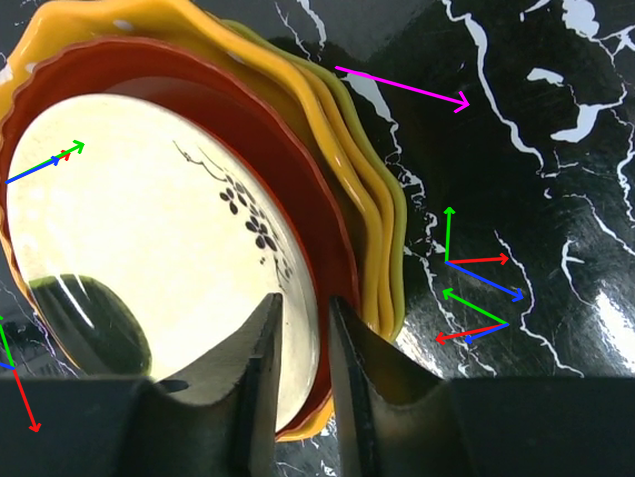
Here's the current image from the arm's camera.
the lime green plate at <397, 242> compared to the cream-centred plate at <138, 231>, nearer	the lime green plate
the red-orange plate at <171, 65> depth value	14.2 centimetres
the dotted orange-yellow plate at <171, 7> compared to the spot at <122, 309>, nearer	the dotted orange-yellow plate at <171, 7>
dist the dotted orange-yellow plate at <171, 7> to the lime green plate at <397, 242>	10.7 centimetres
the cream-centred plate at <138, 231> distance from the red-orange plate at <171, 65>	7.8 centimetres
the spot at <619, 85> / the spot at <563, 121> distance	1.9 centimetres
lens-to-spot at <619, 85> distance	14.5 centimetres
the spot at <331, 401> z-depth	16.7 centimetres
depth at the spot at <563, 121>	15.4 centimetres
